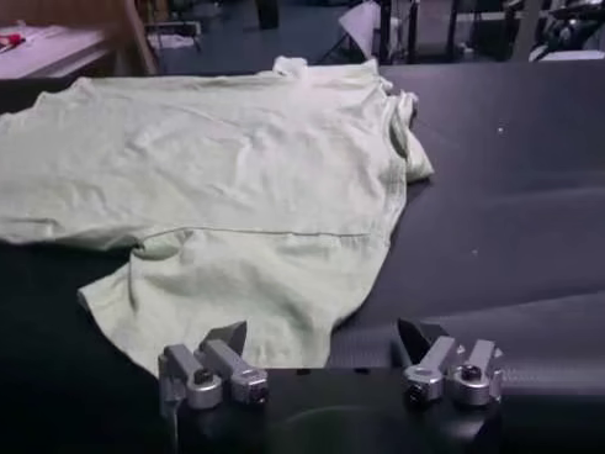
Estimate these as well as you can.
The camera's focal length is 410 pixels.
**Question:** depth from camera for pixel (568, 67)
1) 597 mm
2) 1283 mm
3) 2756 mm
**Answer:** 1

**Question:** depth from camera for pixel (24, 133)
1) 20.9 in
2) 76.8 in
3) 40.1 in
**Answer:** 1

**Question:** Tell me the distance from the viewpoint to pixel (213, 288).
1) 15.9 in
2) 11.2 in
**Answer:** 2

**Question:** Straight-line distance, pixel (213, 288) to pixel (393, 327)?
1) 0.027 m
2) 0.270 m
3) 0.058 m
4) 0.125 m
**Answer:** 4

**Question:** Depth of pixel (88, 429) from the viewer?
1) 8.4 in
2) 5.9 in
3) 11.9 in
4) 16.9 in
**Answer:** 1

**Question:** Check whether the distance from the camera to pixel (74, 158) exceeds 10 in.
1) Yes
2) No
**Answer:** 1

